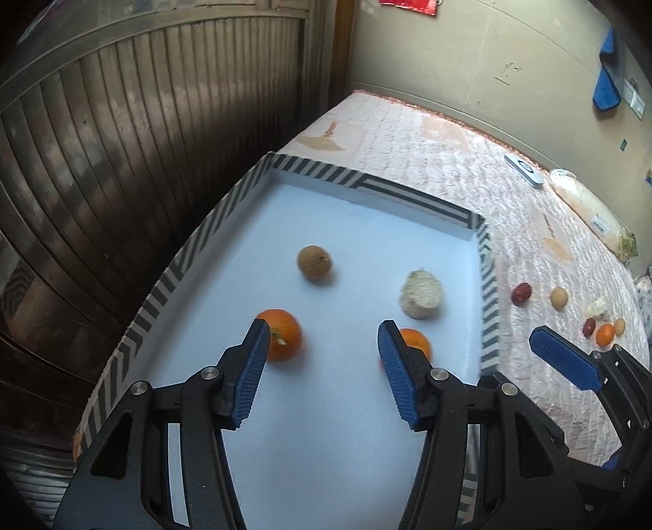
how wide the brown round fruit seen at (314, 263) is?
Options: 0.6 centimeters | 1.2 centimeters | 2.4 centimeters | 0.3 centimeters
2.4 centimeters
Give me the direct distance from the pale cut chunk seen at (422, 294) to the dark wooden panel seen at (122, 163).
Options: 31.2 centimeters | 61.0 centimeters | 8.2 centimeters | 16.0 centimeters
31.2 centimeters
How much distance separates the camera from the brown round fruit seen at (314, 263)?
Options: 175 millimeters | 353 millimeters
175 millimeters
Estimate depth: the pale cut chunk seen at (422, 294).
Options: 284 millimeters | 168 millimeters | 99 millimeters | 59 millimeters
168 millimeters
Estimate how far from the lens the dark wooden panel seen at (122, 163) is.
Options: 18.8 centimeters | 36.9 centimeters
18.8 centimeters
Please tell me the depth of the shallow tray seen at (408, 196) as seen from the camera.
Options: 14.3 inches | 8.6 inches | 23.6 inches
8.6 inches
